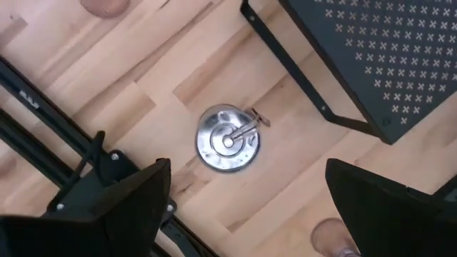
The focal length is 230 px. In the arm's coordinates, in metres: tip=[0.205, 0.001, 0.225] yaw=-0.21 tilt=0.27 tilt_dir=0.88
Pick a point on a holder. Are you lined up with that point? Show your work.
Holder: at (228, 139)
Where the gripper would land: (222, 132)
Offset right in the image ≈ 0.007 m
Offset up in the image ≈ -0.009 m
Image right, in the arm's axes = (cos(yaw), sin(yaw)) = (cos(-0.21), sin(-0.21)) = (0.978, -0.208)
Image up, in the arm's axes = (-sin(yaw), cos(yaw)) = (0.208, 0.978)
Move = offset right × image right + offset up × image up = 0.007 × (0.978, -0.208) + (-0.009) × (0.208, 0.978) = (0.005, -0.010) m
New position = tip + move = (0.205, 0.001) + (0.005, -0.010) = (0.210, -0.009) m
Distance to move = √(0.005² + (-0.010)²) = 0.011 m
Lined up (within 0.02 m)? 0.011 < 0.02, so yes
